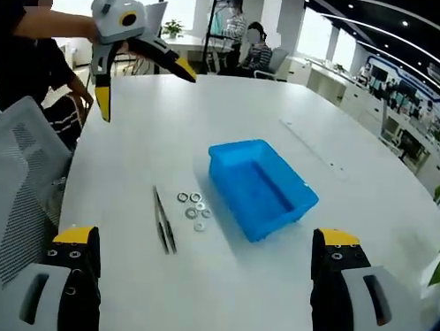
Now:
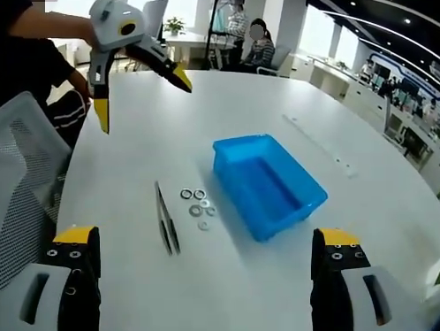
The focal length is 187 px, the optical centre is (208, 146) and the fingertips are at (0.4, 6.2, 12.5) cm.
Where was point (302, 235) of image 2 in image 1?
[294, 237]
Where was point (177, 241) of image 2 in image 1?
[173, 242]
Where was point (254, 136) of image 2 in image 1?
[249, 141]
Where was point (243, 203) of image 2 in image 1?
[237, 205]
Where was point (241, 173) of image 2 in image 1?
[236, 176]
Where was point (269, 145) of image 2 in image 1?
[263, 150]
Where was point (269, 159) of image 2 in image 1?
[262, 163]
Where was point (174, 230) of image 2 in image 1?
[170, 231]
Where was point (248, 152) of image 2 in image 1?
[243, 157]
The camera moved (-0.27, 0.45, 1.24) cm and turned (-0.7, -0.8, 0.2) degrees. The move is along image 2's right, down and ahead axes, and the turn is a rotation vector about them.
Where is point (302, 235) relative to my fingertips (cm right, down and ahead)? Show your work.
Match in image 1: (294, 237)
Lens distortion: too large to triangulate
Depth ≈ 22.8 cm
Right of the camera ≈ 14.0 cm
Down from the camera ≈ 13.2 cm
From the fingertips = (right, down, depth) - fingertips = (14.0, 13.2, 22.8) - (0.4, 6.2, 12.5) = (13.6, 7.0, 10.3) cm
Between the fingers? no
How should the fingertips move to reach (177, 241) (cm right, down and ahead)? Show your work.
Match in image 1: (173, 242)
Lens distortion: too large to triangulate
Depth ≈ 20.9 cm
Right of the camera ≈ -3.8 cm
Down from the camera ≈ 11.8 cm
From the fingertips = (right, down, depth) - fingertips = (-3.8, 11.8, 20.9) - (0.4, 6.2, 12.5) = (-4.2, 5.6, 8.4) cm
Between the fingers? no
